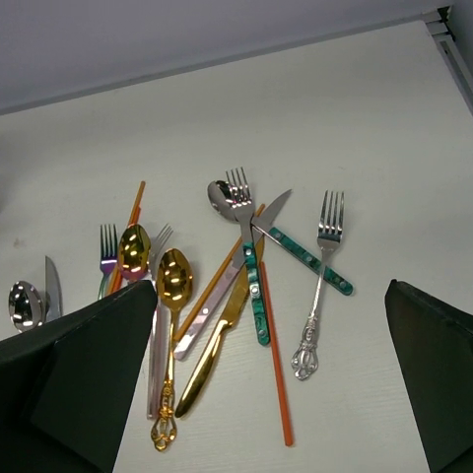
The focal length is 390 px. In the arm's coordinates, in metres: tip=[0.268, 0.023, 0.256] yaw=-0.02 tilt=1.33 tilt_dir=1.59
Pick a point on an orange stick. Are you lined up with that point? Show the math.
Orange stick: at (285, 414)
Where the gripper would land, going straight down: (312, 374)
Error right in the picture ~ -0.026 m
Error up in the picture ~ -0.036 m
Picture right, in the arm's axes = (cos(yaw), sin(yaw)) = (cos(-0.02), sin(-0.02)) = (1.000, -0.020)
Picture up, in the arm's axes = (-sin(yaw), cos(yaw)) = (0.020, 1.000)
Move = error right * picture right + error up * picture up = -0.026 * (1.000, -0.020) + (-0.036) * (0.020, 1.000) = (-0.027, -0.035) m
New position = tip + move = (0.268, 0.023) + (-0.027, -0.035) = (0.241, -0.012) m
Length of the move = sqrt((-0.027)**2 + (-0.035)**2) = 0.044 m
Lined up (within 0.02 m)? 0.044 >= 0.02, so no
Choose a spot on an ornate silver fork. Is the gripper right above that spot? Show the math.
Ornate silver fork: at (304, 364)
Where the gripper would land, going straight down: (312, 374)
Error right in the picture ~ -0.006 m
Error up in the picture ~ 0.010 m
Picture right, in the arm's axes = (cos(yaw), sin(yaw)) = (cos(-0.02), sin(-0.02)) = (1.000, -0.020)
Picture up, in the arm's axes = (-sin(yaw), cos(yaw)) = (0.020, 1.000)
Move = error right * picture right + error up * picture up = -0.006 * (1.000, -0.020) + 0.010 * (0.020, 1.000) = (-0.006, 0.010) m
New position = tip + move = (0.268, 0.023) + (-0.006, 0.010) = (0.262, 0.033) m
Length of the move = sqrt((-0.006)**2 + 0.010**2) = 0.012 m
Lined up (within 0.02 m)? 0.012 < 0.02, so yes
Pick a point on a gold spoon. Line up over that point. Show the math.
Gold spoon: at (173, 271)
Where the gripper would land, going straight down: (312, 374)
Error right in the picture ~ -0.143 m
Error up in the picture ~ 0.107 m
Picture right, in the arm's axes = (cos(yaw), sin(yaw)) = (cos(-0.02), sin(-0.02)) = (1.000, -0.020)
Picture up, in the arm's axes = (-sin(yaw), cos(yaw)) = (0.020, 1.000)
Move = error right * picture right + error up * picture up = -0.143 * (1.000, -0.020) + 0.107 * (0.020, 1.000) = (-0.141, 0.110) m
New position = tip + move = (0.268, 0.023) + (-0.141, 0.110) = (0.127, 0.133) m
Length of the move = sqrt((-0.141)**2 + 0.110**2) = 0.179 m
Lined up to begin with (within 0.02 m)? 0.179 >= 0.02, so no
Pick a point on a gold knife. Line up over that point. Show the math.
Gold knife: at (233, 310)
Where the gripper would land, going straight down: (312, 374)
Error right in the picture ~ -0.080 m
Error up in the picture ~ 0.065 m
Picture right, in the arm's axes = (cos(yaw), sin(yaw)) = (cos(-0.02), sin(-0.02)) = (1.000, -0.020)
Picture up, in the arm's axes = (-sin(yaw), cos(yaw)) = (0.020, 1.000)
Move = error right * picture right + error up * picture up = -0.080 * (1.000, -0.020) + 0.065 * (0.020, 1.000) = (-0.079, 0.067) m
New position = tip + move = (0.268, 0.023) + (-0.079, 0.067) = (0.189, 0.090) m
Length of the move = sqrt((-0.079)**2 + 0.067**2) = 0.104 m
Lined up to begin with (within 0.02 m)? 0.104 >= 0.02, so no
